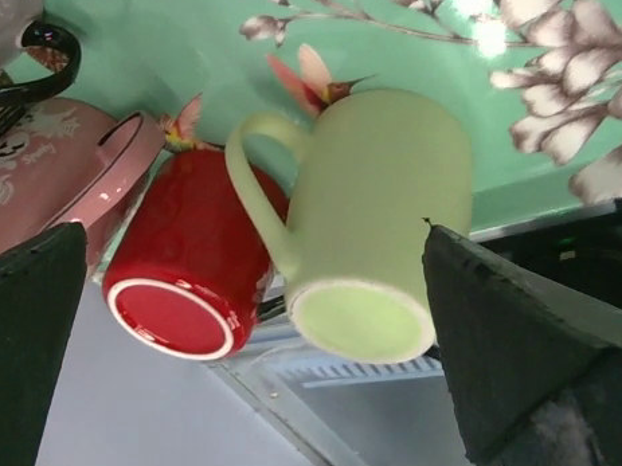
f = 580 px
1. Which half of the frame is the better place to drop a tool that must not touch the pink mug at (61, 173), right or left?
right
2. Would it be wrong to say the gripper is to the right of the pink mug in the wrist camera image?
no
